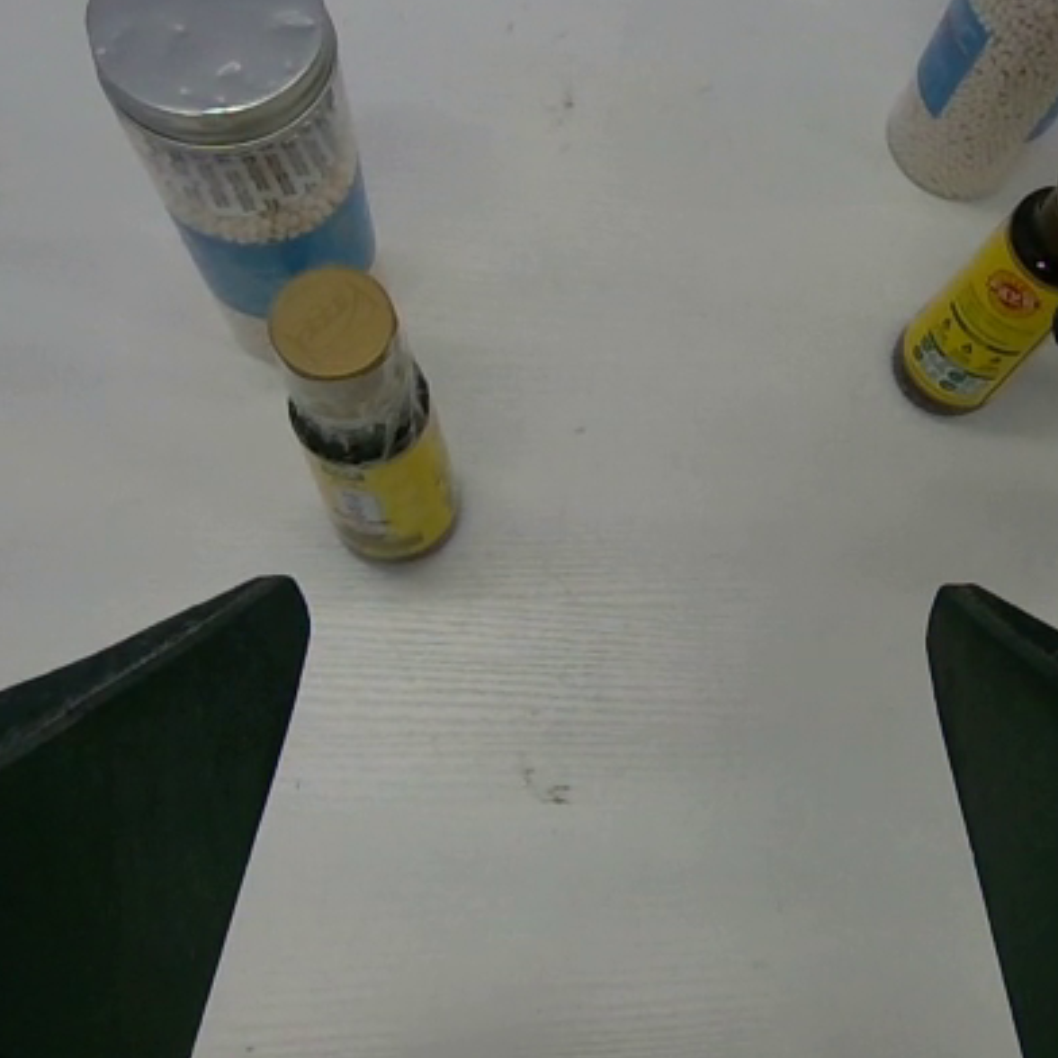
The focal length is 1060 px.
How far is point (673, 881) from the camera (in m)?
0.35
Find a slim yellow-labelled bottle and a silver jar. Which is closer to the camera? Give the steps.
Slim yellow-labelled bottle: pixel (1053, 249), depth ≈ 31.3 cm
Silver jar: pixel (214, 39), depth ≈ 25.2 cm
Compare the depths: 25.2 < 31.3
Closer to the camera: silver jar
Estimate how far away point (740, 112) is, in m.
0.45
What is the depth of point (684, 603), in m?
0.38
